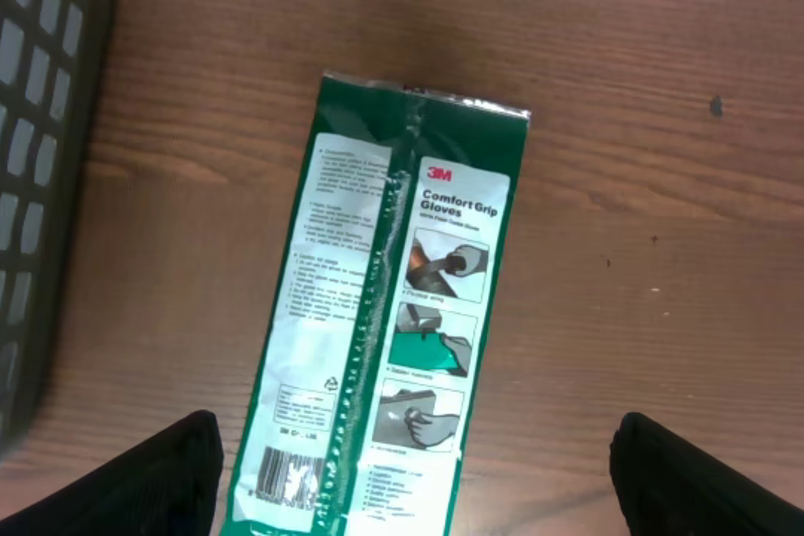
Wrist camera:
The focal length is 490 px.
How far should the hand move laterally to line up with the packet at pixel (347,469) (inches)?
left 1.6 inches
Operator check: the grey basket at pixel (17,46) left or right of TCP?
left
How far does the arm still need to advance before the fingertips are even with the packet at pixel (347,469) (inches)?
5.7 inches
